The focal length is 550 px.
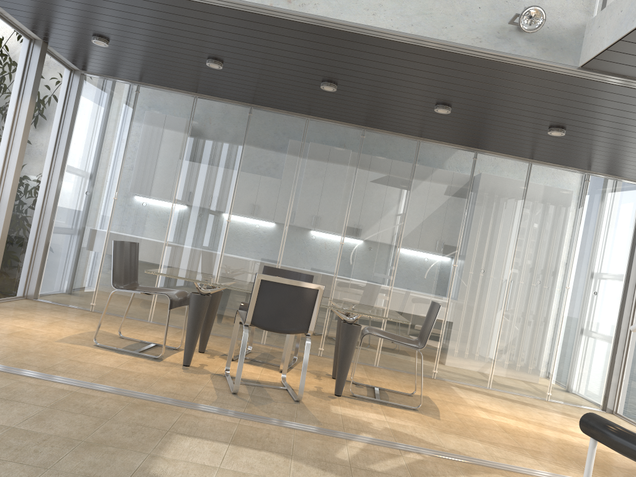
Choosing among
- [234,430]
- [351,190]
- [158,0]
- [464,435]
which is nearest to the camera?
[234,430]

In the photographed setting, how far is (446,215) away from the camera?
20.9 feet

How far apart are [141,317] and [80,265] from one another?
3.02 ft

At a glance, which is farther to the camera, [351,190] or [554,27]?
[351,190]

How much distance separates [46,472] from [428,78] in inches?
145

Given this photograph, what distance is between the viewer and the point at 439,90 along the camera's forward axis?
15.2 feet

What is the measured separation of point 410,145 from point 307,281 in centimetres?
207

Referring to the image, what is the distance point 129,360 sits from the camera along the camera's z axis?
14.7 ft

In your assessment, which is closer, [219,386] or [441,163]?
[219,386]

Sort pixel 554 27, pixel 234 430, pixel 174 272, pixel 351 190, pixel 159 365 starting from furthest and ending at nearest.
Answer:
pixel 351 190
pixel 174 272
pixel 159 365
pixel 554 27
pixel 234 430

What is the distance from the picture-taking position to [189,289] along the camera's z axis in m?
6.34

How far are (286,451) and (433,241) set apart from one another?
3.75m

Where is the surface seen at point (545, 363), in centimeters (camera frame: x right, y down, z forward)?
(262, 144, 633)

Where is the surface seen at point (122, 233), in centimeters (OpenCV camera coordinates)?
(-226, -6, 634)

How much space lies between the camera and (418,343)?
5106 millimetres

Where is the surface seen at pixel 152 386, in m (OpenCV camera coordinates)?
(-1.17, 1.05, 3.90)

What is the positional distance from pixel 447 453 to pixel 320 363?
2.42 m

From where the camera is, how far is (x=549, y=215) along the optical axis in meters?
6.41

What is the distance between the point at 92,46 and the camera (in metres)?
5.32

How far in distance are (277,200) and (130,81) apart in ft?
7.21

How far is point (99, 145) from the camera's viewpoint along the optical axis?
20.9ft

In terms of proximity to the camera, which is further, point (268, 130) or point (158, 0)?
point (268, 130)

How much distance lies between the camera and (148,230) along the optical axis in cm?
637
